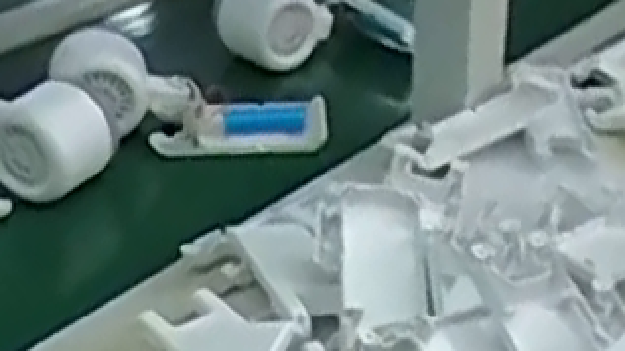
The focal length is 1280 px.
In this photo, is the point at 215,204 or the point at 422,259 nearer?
the point at 422,259

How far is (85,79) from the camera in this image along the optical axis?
0.723 m

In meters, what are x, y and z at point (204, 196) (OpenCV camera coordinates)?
(-0.064, 0.012, 0.763)

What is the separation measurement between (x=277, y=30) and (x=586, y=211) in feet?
0.894

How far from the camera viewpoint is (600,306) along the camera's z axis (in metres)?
0.549

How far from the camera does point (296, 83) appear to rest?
2.850 feet

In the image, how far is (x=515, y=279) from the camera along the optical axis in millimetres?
544

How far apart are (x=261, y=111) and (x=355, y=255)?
0.202 m

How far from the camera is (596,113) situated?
0.744 metres

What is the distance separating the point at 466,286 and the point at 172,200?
0.268 meters

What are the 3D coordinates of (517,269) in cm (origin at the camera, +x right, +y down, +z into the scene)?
(8.8, 4.0, 54.6)

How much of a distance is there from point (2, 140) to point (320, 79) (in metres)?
0.251

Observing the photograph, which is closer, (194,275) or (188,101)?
(194,275)

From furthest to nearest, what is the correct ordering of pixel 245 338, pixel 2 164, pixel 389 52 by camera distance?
pixel 389 52, pixel 2 164, pixel 245 338

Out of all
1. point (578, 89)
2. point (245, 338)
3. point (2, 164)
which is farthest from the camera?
point (578, 89)

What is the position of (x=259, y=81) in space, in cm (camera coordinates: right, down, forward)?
(-3.6, -6.3, 87.5)

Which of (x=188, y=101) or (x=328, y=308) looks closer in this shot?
(x=328, y=308)

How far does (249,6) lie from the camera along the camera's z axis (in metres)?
0.820

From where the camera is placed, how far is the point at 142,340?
557 millimetres

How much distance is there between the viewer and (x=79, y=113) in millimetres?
691

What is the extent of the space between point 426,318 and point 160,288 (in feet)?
0.455

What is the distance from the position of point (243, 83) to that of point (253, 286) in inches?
12.42

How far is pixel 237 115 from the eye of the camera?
748 millimetres
